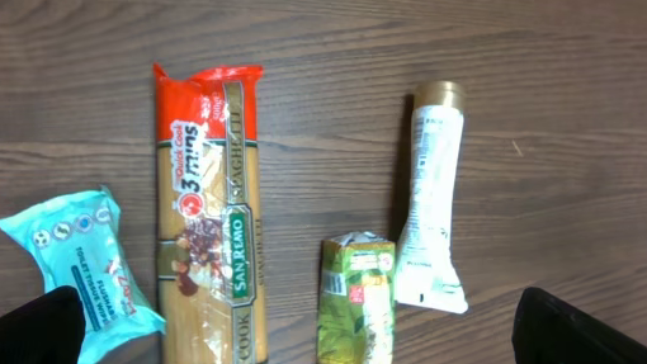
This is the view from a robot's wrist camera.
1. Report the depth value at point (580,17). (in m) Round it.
0.52 metres
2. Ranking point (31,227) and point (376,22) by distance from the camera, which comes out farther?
point (376,22)
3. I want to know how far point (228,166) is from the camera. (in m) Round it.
0.32 metres
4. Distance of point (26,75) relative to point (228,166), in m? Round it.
0.18 metres
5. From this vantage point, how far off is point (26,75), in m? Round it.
0.31 metres
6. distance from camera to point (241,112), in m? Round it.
0.33 metres
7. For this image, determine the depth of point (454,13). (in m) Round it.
0.46 metres
